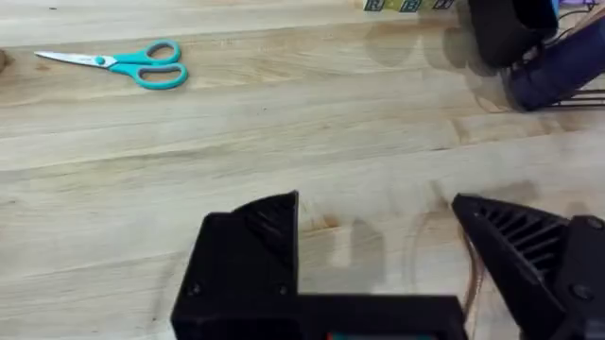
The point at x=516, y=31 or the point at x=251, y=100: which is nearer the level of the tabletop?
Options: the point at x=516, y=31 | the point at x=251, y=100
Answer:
the point at x=251, y=100
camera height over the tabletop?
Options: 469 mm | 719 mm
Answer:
469 mm
